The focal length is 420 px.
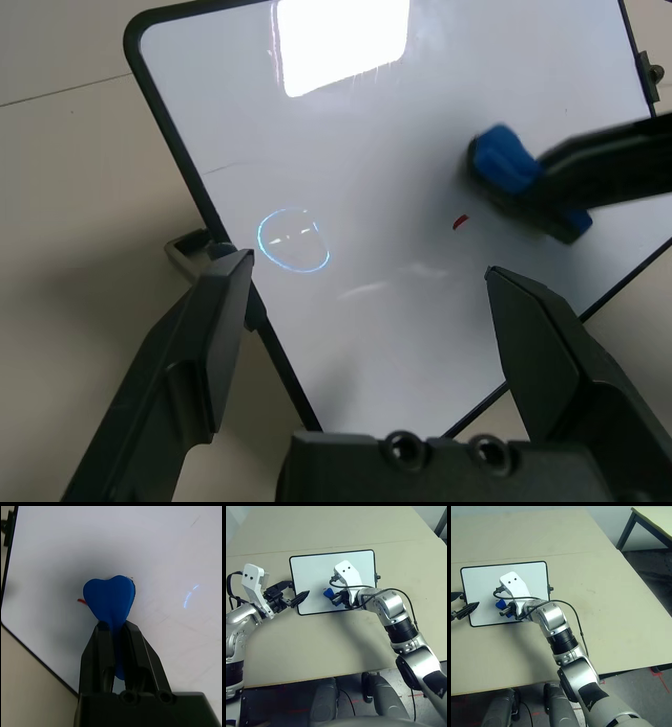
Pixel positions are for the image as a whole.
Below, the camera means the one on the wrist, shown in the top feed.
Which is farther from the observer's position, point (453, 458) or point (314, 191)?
point (314, 191)

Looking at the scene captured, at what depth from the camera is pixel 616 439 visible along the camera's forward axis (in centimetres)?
7.3

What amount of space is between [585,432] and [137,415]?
0.083m

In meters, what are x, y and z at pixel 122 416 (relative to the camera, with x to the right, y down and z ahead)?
(-0.034, 0.026, 0.067)

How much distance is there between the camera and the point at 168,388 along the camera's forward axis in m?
0.075

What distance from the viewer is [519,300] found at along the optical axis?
4.05 inches

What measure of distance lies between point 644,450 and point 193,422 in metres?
0.081

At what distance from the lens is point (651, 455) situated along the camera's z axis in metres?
0.067

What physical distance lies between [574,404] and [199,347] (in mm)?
73

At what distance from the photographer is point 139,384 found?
72 mm

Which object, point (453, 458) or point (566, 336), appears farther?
point (566, 336)

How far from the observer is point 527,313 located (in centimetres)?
9.9

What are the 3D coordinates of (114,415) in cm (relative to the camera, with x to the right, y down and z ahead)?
(-3.6, 2.6, 6.7)

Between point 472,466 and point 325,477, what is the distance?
2.0cm

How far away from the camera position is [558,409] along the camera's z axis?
8.3cm

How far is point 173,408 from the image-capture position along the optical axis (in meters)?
0.078

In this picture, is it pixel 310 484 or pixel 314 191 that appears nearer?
pixel 310 484
